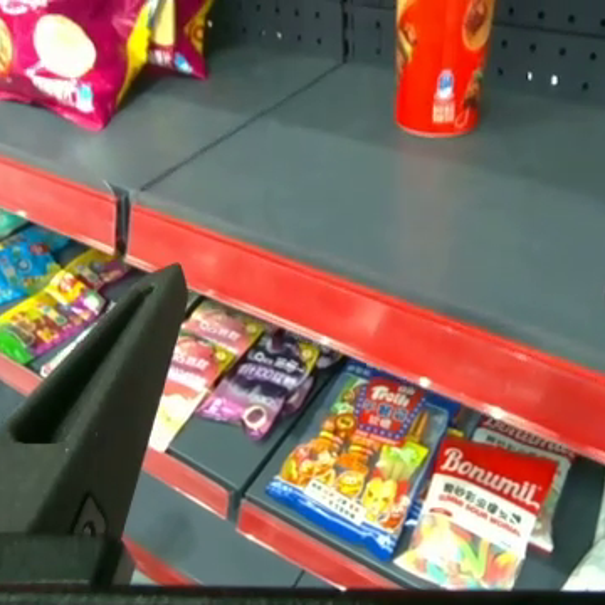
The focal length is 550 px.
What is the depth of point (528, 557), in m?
0.601
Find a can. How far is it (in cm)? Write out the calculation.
Pixel: (441, 66)
Endpoints: (397, 68), (483, 68)
Span in pixels = 483 - 397 = 86 px
Physical span ≈ 6.1 cm
Distance from the camera = focal length · physical span / span in pixels = 550 · 6.1 / 86 = 39.0 cm
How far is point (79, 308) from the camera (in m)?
0.916
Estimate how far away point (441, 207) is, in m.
0.351
